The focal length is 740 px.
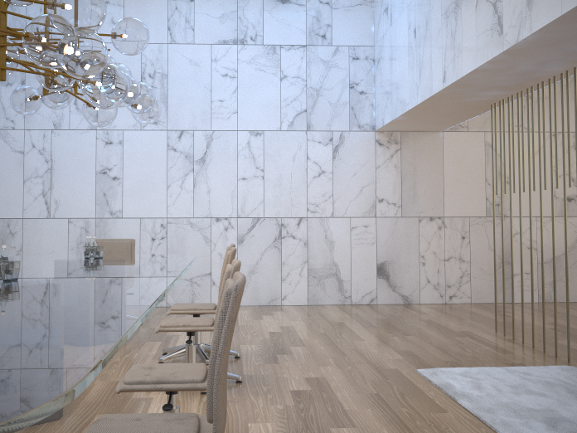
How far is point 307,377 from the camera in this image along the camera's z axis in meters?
5.70

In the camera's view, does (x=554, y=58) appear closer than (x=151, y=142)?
Yes

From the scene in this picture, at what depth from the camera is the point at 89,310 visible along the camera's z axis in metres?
2.95

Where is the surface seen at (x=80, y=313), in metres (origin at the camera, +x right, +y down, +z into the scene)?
(-0.80, 0.38, 2.85)

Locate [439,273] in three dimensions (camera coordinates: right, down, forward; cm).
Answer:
(219, 82, 1073)

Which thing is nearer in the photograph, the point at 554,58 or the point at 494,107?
the point at 554,58

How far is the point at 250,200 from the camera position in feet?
34.5

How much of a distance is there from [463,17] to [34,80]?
633cm

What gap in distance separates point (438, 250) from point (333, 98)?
2680mm

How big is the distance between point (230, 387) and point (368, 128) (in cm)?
609

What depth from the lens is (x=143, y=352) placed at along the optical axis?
6749 mm

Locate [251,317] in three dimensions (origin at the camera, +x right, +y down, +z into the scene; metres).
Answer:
(-0.46, 1.26, 9.26)

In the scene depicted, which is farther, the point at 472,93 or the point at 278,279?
the point at 278,279

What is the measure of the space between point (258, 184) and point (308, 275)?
58.7 inches

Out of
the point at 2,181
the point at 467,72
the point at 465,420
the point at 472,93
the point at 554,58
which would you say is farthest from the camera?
the point at 2,181

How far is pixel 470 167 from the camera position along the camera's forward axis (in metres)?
10.8

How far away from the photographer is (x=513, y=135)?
7.37 metres

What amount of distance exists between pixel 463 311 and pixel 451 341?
99.5 inches

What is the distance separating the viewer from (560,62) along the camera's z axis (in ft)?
20.0

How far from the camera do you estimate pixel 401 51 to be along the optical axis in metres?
9.00

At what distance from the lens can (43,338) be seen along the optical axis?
225 centimetres

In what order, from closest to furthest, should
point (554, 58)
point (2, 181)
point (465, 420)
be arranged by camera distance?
point (465, 420) < point (554, 58) < point (2, 181)

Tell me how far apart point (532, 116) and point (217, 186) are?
4.89 meters
